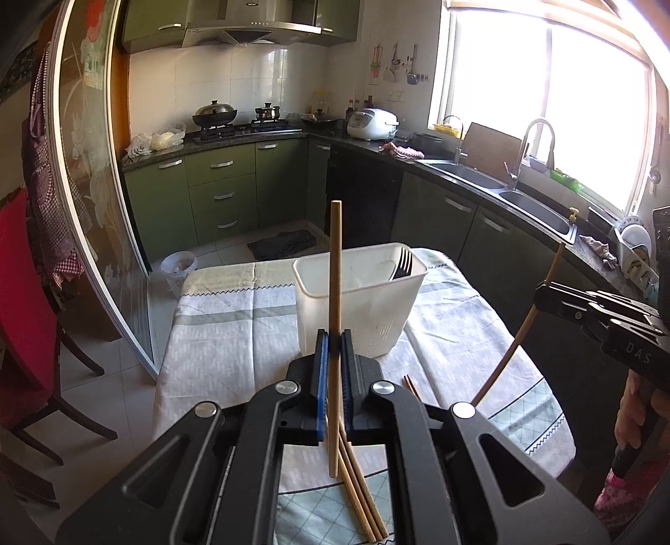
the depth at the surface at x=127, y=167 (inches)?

The camera is separated from the surface at x=127, y=167 by 40.7 inches.

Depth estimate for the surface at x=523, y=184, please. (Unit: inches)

The range from the camera to the surface at x=523, y=184 is 41.2 inches.

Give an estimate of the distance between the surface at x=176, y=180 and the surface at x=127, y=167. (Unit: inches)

The distance separating the surface at x=176, y=180 and the surface at x=127, y=167 is roughly 13.3 inches.

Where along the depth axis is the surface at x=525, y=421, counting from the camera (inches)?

The camera sees the surface at x=525, y=421 at a depth of 10.3 inches.

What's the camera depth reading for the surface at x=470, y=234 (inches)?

The z-distance from the camera to the surface at x=470, y=234 is 35.9 inches.

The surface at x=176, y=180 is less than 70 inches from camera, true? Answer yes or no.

yes

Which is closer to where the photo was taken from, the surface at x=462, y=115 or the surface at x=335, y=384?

Looking at the surface at x=462, y=115 and the surface at x=335, y=384, the camera sits closer to the surface at x=335, y=384.

